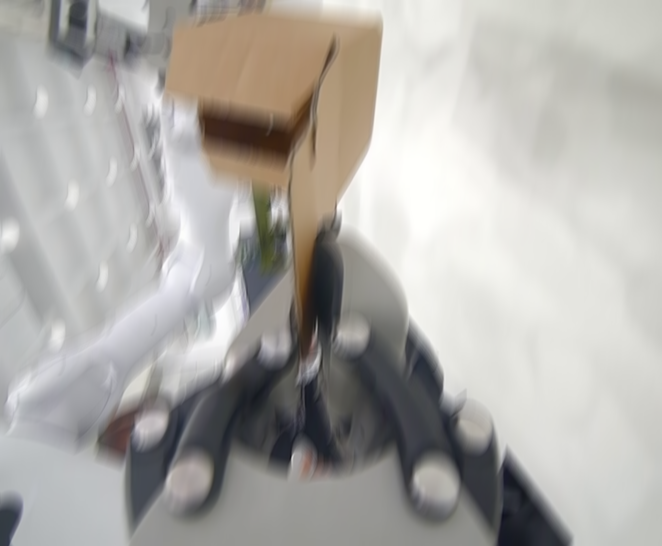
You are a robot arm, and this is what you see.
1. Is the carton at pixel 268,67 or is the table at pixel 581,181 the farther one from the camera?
The table
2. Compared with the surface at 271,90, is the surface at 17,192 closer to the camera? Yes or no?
No
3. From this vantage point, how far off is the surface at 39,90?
170.2 inches
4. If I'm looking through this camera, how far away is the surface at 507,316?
9.6 inches
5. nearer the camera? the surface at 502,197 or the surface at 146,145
The surface at 502,197
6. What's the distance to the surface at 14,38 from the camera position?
152.8 inches
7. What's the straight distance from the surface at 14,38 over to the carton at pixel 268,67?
260.2 inches
